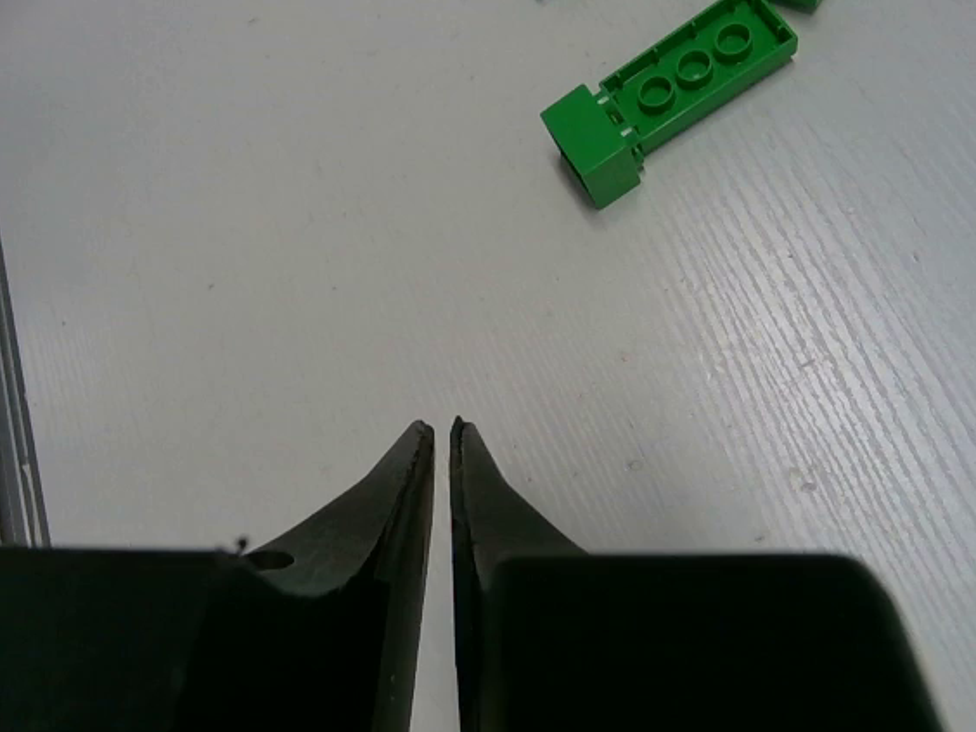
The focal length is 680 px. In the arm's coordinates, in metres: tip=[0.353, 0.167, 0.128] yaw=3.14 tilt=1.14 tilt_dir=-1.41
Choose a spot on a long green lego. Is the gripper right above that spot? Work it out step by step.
Long green lego: pixel (738, 42)
Going straight down, the gripper lands at: (559, 471)
Offset right in the image ~ 0.075 m
Offset up in the image ~ 0.155 m
Image right, in the arm's axes = (cos(yaw), sin(yaw)) = (cos(3.14), sin(3.14)) = (-1.000, 0.002)
Image up, in the arm's axes = (-sin(yaw), cos(yaw)) = (-0.002, -1.000)
Move = offset right * image right + offset up * image up = 0.075 * (-1.000, 0.002) + 0.155 * (-0.002, -1.000) = (-0.075, -0.155) m
Target = tip + move = (0.353, 0.167) + (-0.075, -0.155) = (0.278, 0.012) m
Length of the move = sqrt((-0.075)**2 + (-0.155)**2) = 0.172 m
Lined up (within 0.02 m)? 0.172 >= 0.02, so no
